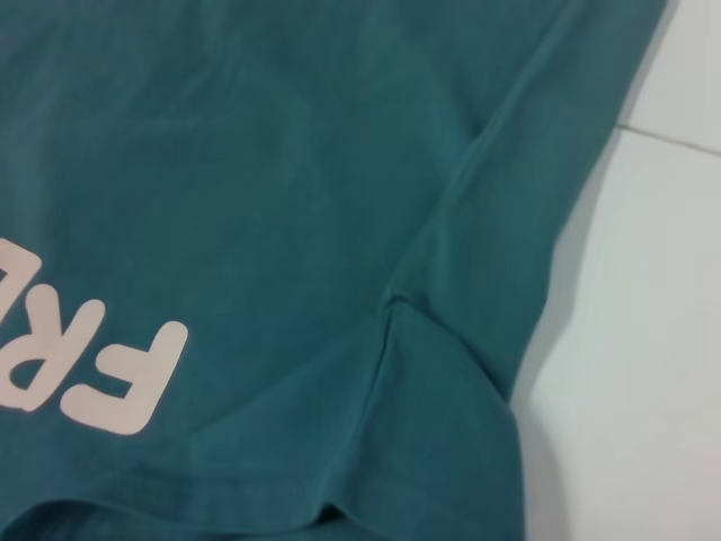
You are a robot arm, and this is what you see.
In camera coordinates, pixel 258,522 has a depth of 233 millimeters.
Checking pixel 468,112 against pixel 135,387, the farther from the camera turns out to be pixel 468,112.
Judging by eye, pixel 277,92 is 335 millimeters from the camera.
